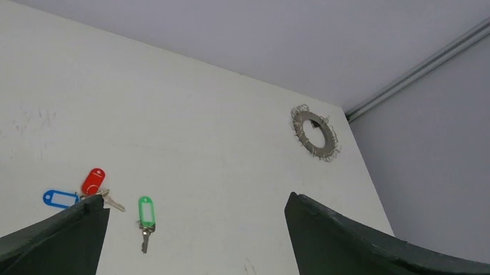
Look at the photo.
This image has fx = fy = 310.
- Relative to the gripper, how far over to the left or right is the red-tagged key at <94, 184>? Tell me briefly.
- Something like 0.156 meters left.
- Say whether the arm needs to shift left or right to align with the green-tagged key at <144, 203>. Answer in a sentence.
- The answer is left.
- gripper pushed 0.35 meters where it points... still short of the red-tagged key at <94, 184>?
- no
